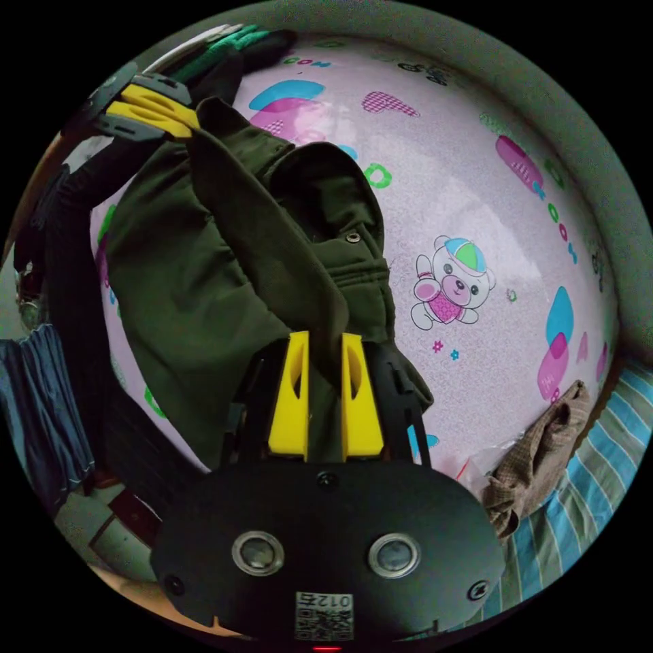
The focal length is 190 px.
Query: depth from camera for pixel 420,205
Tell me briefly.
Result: The camera sees pixel 420,205 at a depth of 170 millimetres.
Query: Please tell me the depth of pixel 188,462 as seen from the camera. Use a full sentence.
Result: Seen from the camera, pixel 188,462 lies at a depth of 247 millimetres.
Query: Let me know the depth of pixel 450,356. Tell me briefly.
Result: From the lens, pixel 450,356 is about 194 millimetres away.
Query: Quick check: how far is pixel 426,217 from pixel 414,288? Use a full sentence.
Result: In the real scene, pixel 426,217 and pixel 414,288 are separated by 84 millimetres, point to point.
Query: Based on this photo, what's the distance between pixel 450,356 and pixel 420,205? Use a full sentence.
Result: Taking depth into account, pixel 450,356 and pixel 420,205 are 175 millimetres apart.
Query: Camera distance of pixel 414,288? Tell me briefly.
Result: The camera depth at pixel 414,288 is 187 millimetres.
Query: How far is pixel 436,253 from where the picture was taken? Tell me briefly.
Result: Pixel 436,253 lies at roughly 178 millimetres from the camera.
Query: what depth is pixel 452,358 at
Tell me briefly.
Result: Along the camera's viewing axis, pixel 452,358 is 194 millimetres out.
